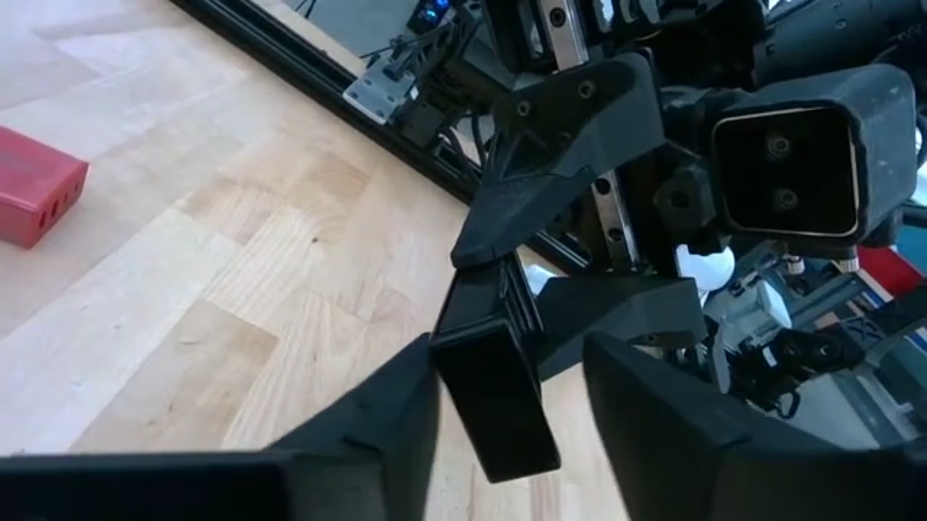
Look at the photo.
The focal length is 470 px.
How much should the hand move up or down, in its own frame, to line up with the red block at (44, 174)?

up 2.1 centimetres

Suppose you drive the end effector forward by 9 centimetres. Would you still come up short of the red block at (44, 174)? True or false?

true

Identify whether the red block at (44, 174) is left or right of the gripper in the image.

left

